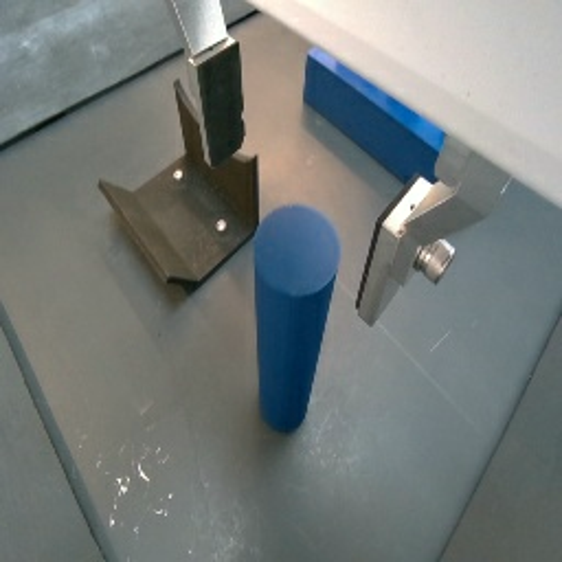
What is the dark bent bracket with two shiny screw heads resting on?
The bracket is resting on the grey surface.
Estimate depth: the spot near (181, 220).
0.352 meters
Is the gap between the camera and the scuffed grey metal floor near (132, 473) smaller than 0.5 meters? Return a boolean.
true
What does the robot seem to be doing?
It seems to be lining up its gripper to grasp the upright cylinder.
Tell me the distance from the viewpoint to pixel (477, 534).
0.226 meters
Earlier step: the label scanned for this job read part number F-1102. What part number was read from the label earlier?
F-1102
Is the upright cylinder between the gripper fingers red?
No, it is blue.
